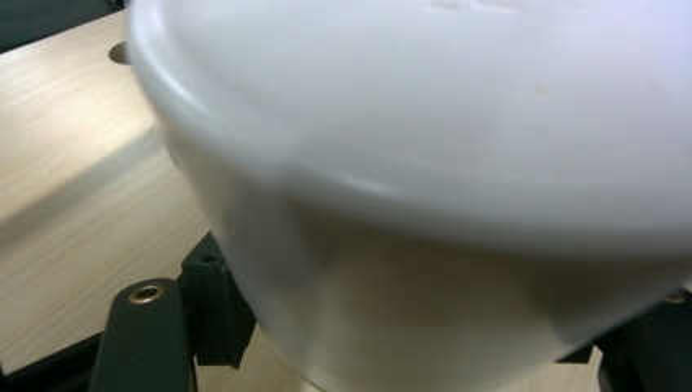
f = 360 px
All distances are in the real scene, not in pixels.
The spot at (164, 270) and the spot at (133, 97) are 17 cm apart.
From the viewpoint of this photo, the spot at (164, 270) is 20 cm away.
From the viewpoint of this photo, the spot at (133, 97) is 29 cm away.
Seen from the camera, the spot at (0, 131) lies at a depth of 26 cm.
